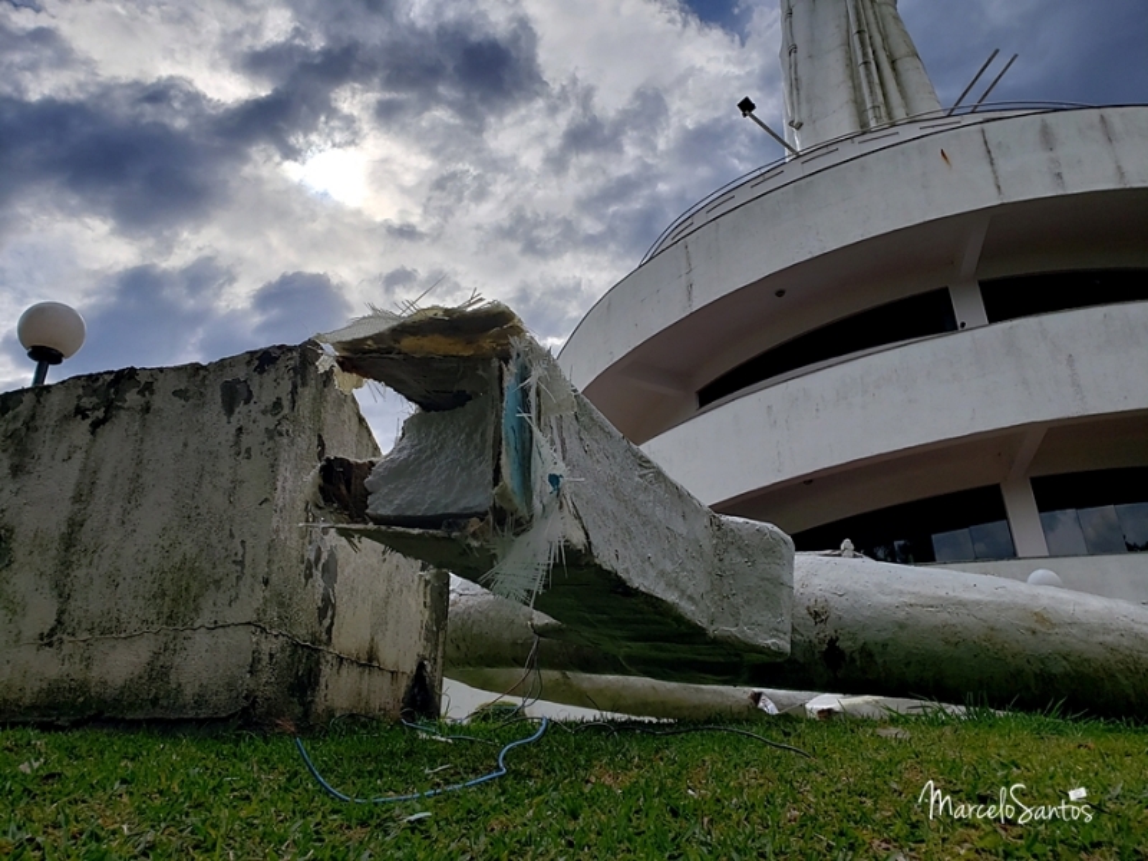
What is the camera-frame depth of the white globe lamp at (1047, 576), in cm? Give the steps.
Edges: (1027, 579), (1063, 582)
Real span parallel to the image plane: about 35.2 cm
Apparent span = sqrt((1063 - 1027)^2 + (582 - 579)^2) = 36 px
Focal length: about 830 px
Depth = focal length * real span / apparent span = 830 * 35.2 / 36 = 811.6 cm
